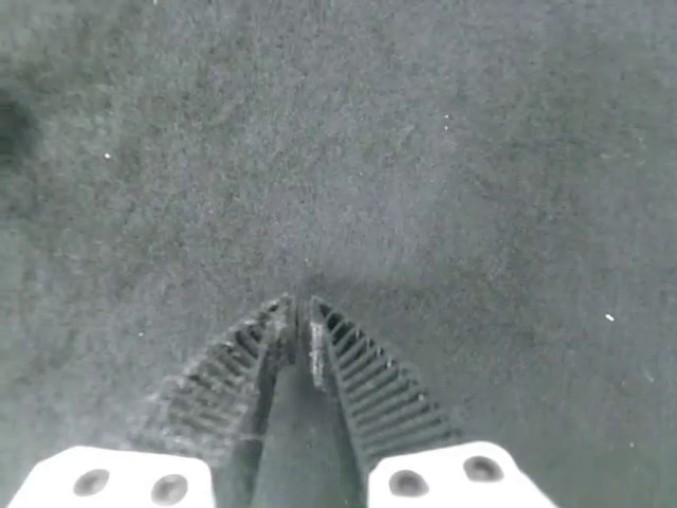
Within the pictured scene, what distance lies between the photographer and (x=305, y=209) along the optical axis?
0.453ft

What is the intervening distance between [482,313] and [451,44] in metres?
0.082

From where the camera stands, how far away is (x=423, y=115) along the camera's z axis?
0.472 feet

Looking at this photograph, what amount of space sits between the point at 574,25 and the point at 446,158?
6.1cm

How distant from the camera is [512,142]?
0.484 ft

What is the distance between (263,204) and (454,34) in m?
0.078

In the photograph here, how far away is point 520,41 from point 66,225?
143mm

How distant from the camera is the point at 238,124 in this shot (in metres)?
0.136

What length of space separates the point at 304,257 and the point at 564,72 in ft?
0.328

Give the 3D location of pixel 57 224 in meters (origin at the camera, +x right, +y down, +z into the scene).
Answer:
(-0.073, -0.006, 0.129)

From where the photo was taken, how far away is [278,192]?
13.7 cm

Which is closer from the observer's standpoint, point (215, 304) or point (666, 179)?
point (215, 304)

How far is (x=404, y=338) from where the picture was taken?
0.461 feet

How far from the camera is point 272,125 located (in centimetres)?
13.8

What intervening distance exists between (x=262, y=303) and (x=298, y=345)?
1.6cm

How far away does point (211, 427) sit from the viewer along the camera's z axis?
0.270ft

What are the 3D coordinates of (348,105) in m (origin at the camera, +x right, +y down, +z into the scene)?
(0.005, -0.041, 0.141)

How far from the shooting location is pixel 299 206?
0.138 metres

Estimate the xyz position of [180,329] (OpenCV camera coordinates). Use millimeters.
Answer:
(-42, 23, 132)
